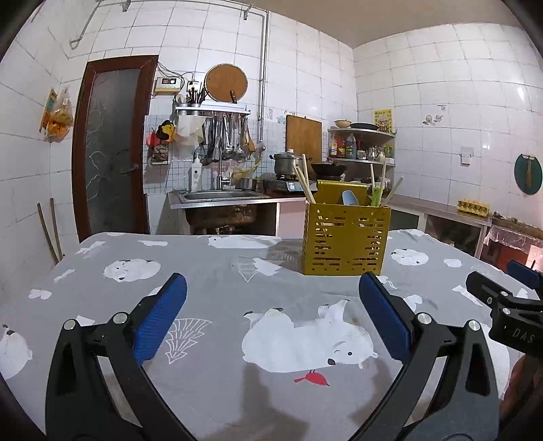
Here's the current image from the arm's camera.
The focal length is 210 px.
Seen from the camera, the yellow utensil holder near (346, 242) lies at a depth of 345 millimeters.
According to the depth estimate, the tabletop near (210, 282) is 319 millimeters from the camera.
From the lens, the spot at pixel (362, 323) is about 225 millimeters away.
